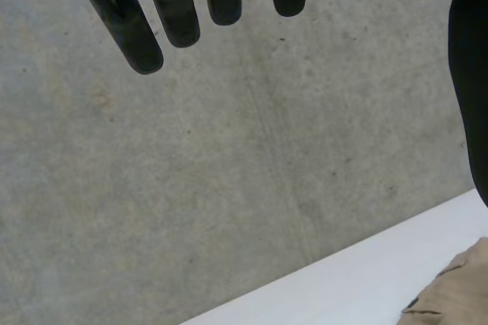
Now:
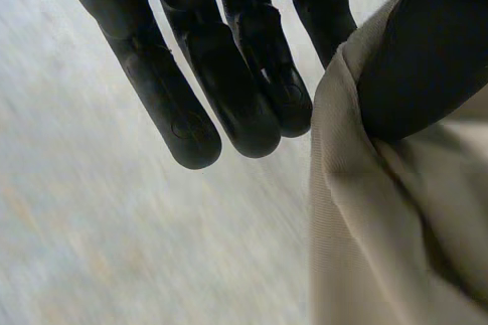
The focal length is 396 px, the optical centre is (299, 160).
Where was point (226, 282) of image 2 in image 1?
[183, 151]
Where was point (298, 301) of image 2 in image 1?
[245, 190]
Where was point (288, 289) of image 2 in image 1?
[239, 176]
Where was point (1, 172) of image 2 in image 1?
out of view
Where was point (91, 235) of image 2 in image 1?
[58, 59]
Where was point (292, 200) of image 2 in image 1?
[270, 96]
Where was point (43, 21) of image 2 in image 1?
out of view
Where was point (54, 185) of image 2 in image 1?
out of view
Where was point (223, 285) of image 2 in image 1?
[179, 152]
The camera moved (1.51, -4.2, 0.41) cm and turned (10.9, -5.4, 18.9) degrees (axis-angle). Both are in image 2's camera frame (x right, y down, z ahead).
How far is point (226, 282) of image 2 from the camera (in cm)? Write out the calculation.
Same point in image 1: (183, 151)
Lens distortion: small
Corrected for the turn = (183, 151) rotated by (-10.9, 5.4, -18.9) degrees = (236, 257)
Disparity in y = 257 - 282 = -25 px
Pixels from centre = 257 - 160 = 97 px
Depth = (focal length × move down - pixels from centre × move ahead) / disparity = (396 × (-4.2) - 97 × 0.41) / (-25) = (-1663.2 - 39.77) / (-25) = -1702.97 / (-25) = 68.1 cm
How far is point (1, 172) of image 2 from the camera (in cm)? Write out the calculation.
Same point in image 1: out of view, so can't triangulate
Depth by eye ≈ 63.2 cm
